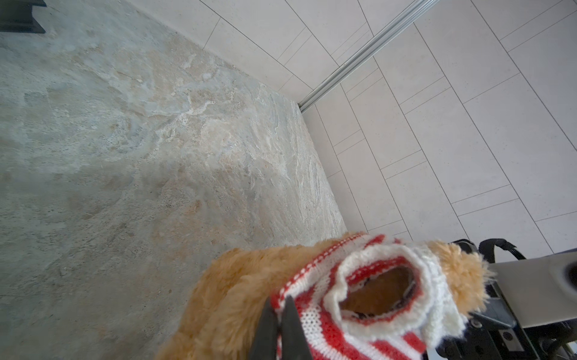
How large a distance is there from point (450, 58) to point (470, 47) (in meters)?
0.043

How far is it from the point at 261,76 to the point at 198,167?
0.464m

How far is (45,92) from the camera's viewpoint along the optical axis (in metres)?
0.238

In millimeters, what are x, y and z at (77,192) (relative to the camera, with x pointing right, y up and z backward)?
(-224, 0, -225)

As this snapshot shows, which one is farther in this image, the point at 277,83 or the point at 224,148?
the point at 277,83

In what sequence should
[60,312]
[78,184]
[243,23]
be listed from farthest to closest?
[243,23], [78,184], [60,312]

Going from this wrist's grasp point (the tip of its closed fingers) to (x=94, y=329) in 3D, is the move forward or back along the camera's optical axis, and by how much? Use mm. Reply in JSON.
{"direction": "forward", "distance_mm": 100}

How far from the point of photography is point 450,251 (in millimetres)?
125

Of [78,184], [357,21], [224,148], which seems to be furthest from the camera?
[357,21]

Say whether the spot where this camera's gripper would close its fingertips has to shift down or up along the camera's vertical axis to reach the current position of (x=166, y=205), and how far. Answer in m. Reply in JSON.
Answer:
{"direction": "up", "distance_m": 0.032}

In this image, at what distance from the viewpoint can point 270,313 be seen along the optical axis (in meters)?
0.079

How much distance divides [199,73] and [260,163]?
0.234 m

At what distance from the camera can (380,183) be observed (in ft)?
2.360

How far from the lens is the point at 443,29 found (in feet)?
1.982

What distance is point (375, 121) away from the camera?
72.5 cm

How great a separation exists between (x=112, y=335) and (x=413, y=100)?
2.831 feet

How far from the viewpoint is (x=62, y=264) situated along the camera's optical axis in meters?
0.196

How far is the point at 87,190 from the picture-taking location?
23.2cm

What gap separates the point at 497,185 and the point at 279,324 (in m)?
0.759

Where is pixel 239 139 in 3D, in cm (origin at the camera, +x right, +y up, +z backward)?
(-9.0, 11.3, -46.9)

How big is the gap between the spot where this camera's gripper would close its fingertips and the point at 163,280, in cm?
22.0

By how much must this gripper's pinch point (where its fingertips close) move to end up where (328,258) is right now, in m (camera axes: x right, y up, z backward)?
(0.027, 0.018, -0.011)

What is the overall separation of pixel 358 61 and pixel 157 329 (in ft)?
2.930

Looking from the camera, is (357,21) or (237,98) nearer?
(237,98)

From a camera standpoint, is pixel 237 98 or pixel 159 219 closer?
pixel 159 219

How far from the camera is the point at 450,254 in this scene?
12.4cm

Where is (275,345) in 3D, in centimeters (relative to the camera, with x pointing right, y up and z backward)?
(-0.1, -4.7, -6.6)
